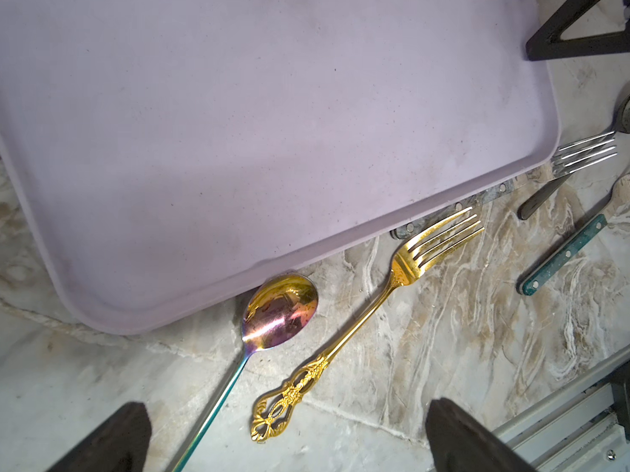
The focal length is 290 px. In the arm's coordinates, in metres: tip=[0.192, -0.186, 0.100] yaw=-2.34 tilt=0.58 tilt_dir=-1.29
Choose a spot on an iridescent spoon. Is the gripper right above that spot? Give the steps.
Iridescent spoon: pixel (282, 307)
Spot straight below the gripper: (249, 343)
Error right in the image ≈ 0.018 m
Error up in the image ≈ 0.022 m
Image right, in the arm's axes = (cos(yaw), sin(yaw)) = (cos(-2.34), sin(-2.34)) = (-0.696, -0.718)
Image up, in the arm's axes = (-sin(yaw), cos(yaw)) = (0.718, -0.696)
Move = error right × image right + error up × image up = 0.018 × (-0.696, -0.718) + 0.022 × (0.718, -0.696) = (0.003, -0.028) m
New position = tip + move = (0.192, -0.186) + (0.003, -0.028) = (0.195, -0.214) m
Length of the move = √(0.003² + (-0.028)²) = 0.028 m
Lined up (within 0.02 m)? 0.028 ≥ 0.02, so no
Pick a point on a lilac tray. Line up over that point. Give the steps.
Lilac tray: pixel (222, 130)
Spot straight below the gripper: (249, 343)
Error right in the image ≈ -0.016 m
Error up in the image ≈ 0.120 m
Image right, in the arm's axes = (cos(yaw), sin(yaw)) = (cos(-2.34), sin(-2.34)) = (-0.696, -0.718)
Image up, in the arm's axes = (-sin(yaw), cos(yaw)) = (0.718, -0.696)
Move = error right × image right + error up × image up = -0.016 × (-0.696, -0.718) + 0.120 × (0.718, -0.696) = (0.097, -0.072) m
New position = tip + move = (0.192, -0.186) + (0.097, -0.072) = (0.289, -0.258) m
Length of the move = √(0.097² + (-0.072)²) = 0.121 m
Lined up to begin with (within 0.02 m)? 0.121 ≥ 0.02, so no
